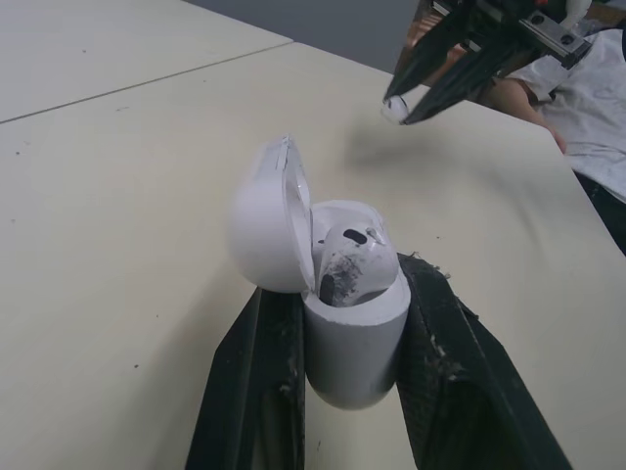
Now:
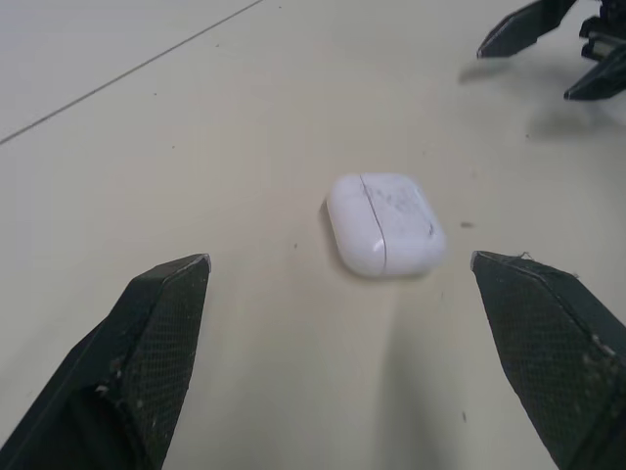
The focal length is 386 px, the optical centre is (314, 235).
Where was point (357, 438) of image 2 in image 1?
out of view
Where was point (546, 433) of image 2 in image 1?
on the gripper
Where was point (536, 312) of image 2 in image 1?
on the gripper
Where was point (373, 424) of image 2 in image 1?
out of view
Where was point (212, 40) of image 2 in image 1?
[117, 103]
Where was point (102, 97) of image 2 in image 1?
out of view
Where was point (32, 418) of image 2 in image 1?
on the gripper
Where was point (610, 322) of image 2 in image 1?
on the gripper
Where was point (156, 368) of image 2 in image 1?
on the gripper
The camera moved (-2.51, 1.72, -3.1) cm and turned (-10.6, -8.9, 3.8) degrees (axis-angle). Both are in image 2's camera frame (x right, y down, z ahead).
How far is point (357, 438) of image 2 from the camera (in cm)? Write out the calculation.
Same point in image 1: out of view, so can't triangulate
Estimated depth ≈ 12.0 cm
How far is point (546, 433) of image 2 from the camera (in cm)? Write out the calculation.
Same point in image 1: it moves with the camera, so can't triangulate
Estimated depth ≈ 7.0 cm
